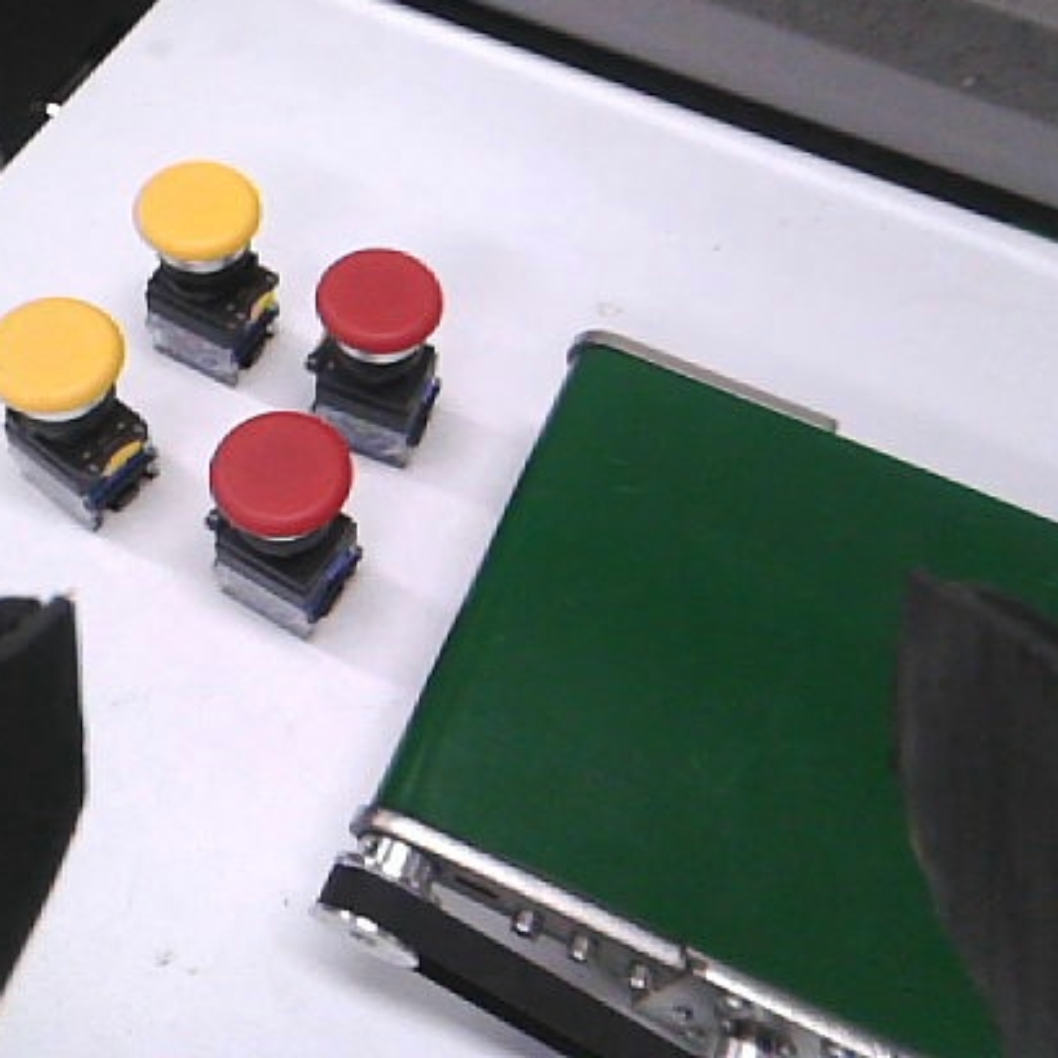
(1) If someone pokes the left side of the yellow button seen at (55,353) from the camera's perspective, does it slide closer or farther with respect to the red button seen at (280,474)?
Solution: Closer
(2) A box must be placed so both the yellow button seen at (55,353) and the red button seen at (280,474) are to its left in the image. Which one should it sit just beside, the yellow button seen at (55,353) or the red button seen at (280,474)?
Solution: The red button
